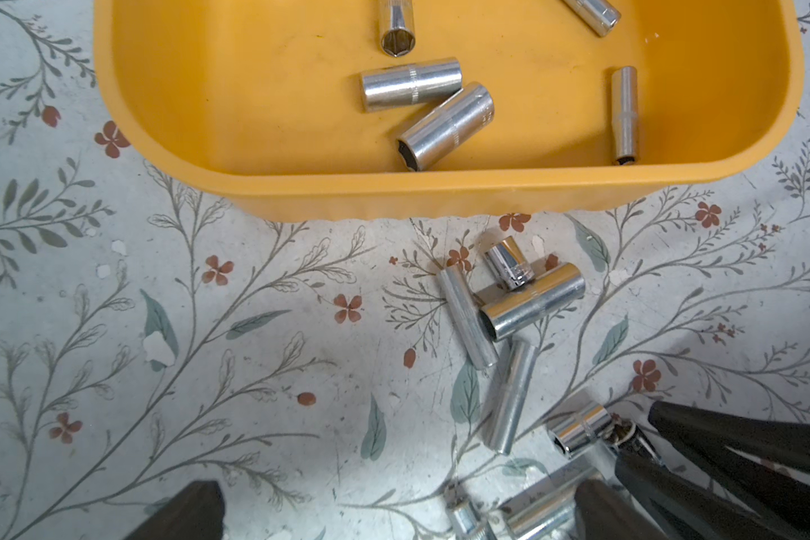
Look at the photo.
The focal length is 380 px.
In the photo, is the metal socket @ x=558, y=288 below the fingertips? no
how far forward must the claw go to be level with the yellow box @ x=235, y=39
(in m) 0.161
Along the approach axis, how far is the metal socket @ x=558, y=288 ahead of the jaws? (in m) 0.091
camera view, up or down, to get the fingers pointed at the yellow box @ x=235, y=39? up
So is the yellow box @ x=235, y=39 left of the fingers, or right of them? left
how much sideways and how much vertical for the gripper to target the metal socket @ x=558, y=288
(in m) right: 0.068; up: 0.009
